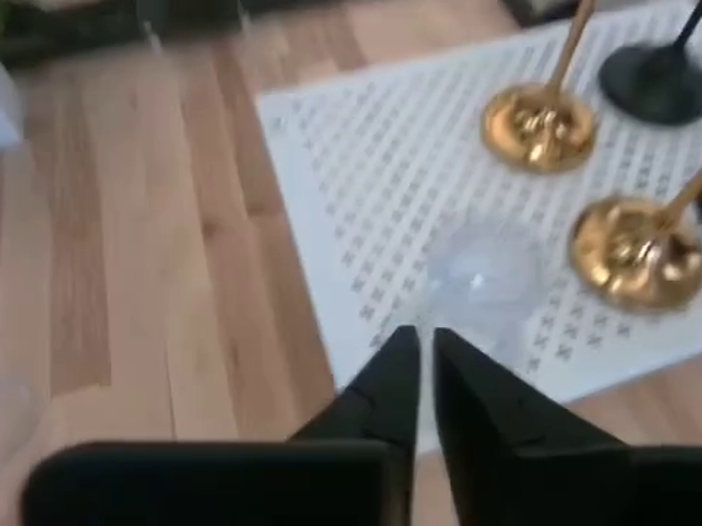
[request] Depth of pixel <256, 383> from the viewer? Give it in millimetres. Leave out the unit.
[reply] 375
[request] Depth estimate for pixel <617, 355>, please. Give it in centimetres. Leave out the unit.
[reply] 21.1
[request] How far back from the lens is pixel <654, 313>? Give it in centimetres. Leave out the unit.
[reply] 21.9
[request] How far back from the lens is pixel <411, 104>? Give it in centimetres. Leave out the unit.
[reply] 29.4
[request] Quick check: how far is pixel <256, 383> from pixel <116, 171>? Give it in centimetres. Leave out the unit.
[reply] 26.9
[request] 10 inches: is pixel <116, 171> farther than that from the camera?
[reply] Yep
